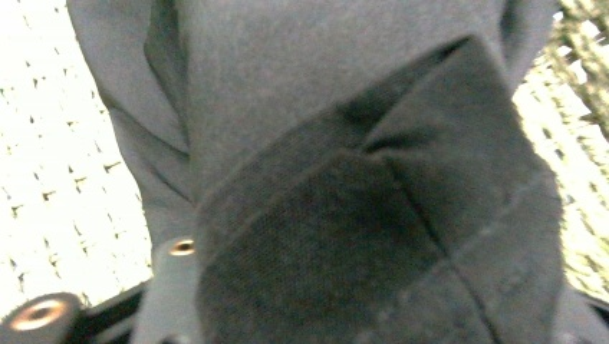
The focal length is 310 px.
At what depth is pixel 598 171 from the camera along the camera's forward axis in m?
0.142

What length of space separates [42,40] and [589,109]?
0.805ft

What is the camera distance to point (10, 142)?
12.1 centimetres

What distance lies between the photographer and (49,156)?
0.122 meters

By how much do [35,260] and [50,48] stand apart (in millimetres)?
86

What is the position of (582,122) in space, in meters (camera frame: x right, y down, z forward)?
(0.130, -0.023, 0.145)

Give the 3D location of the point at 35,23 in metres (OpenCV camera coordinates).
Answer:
(-0.112, -0.062, 0.129)

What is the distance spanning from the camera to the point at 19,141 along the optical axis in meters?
0.121

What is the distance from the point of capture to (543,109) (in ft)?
0.475

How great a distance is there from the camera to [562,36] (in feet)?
0.494

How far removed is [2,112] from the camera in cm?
12.3

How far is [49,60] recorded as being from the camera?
12.8 cm

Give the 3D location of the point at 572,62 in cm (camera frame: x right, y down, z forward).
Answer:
(12.9, -5.3, 14.9)

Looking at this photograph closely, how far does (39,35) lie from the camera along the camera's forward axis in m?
0.129

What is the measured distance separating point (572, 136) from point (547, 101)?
0.020 metres
